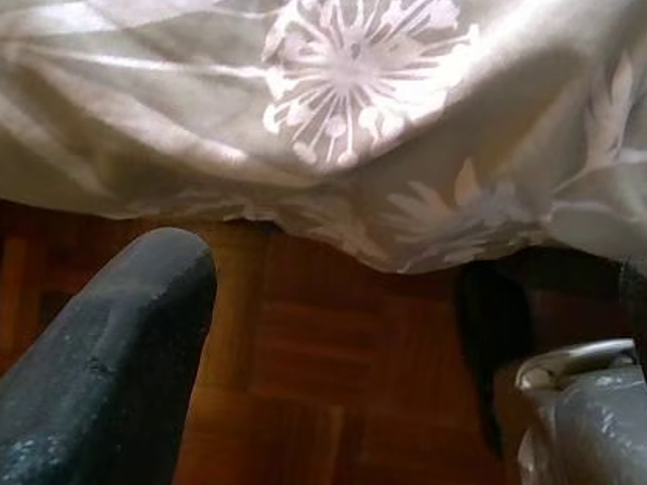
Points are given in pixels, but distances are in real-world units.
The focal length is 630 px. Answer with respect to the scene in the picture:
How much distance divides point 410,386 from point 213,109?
1.624 feet

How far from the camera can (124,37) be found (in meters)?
0.248

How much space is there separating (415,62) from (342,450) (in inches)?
21.72

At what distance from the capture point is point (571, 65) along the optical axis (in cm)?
21.0

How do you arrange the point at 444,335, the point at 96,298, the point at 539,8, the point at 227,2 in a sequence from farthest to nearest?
the point at 444,335 > the point at 227,2 > the point at 539,8 > the point at 96,298

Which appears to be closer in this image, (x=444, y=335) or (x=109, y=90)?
(x=109, y=90)

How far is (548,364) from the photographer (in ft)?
1.216

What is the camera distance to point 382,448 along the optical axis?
0.682 metres

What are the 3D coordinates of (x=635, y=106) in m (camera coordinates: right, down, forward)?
(0.115, -0.050, 0.220)

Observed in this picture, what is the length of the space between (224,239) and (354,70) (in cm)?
49.9

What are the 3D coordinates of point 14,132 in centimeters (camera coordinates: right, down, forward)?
(-13.3, -4.8, 27.8)

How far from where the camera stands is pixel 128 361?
0.068 meters

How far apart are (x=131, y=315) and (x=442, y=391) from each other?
633 millimetres

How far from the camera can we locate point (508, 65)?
0.698ft

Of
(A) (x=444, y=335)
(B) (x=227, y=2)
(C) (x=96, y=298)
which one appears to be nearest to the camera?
(C) (x=96, y=298)

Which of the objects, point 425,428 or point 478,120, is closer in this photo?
point 478,120

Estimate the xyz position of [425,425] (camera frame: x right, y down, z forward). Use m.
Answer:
(0.112, 0.200, 0.672)

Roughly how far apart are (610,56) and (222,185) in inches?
6.21

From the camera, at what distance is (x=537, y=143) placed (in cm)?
22.6

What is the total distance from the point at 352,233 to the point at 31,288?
0.568 metres

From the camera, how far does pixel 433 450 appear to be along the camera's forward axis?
2.202 ft

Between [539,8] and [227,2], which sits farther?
[227,2]

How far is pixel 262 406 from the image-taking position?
27.75 inches
